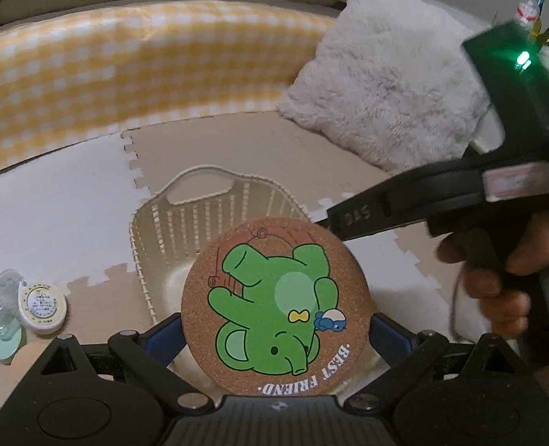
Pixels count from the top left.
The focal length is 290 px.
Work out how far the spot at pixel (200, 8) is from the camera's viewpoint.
~36.7 centimeters
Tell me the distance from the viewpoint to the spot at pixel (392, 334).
~10.8 centimeters
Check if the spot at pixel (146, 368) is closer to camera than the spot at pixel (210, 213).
yes
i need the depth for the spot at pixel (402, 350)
~9.9 centimeters
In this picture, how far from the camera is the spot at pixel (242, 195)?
~26.8 centimeters
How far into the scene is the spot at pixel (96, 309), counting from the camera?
~23.6 centimeters
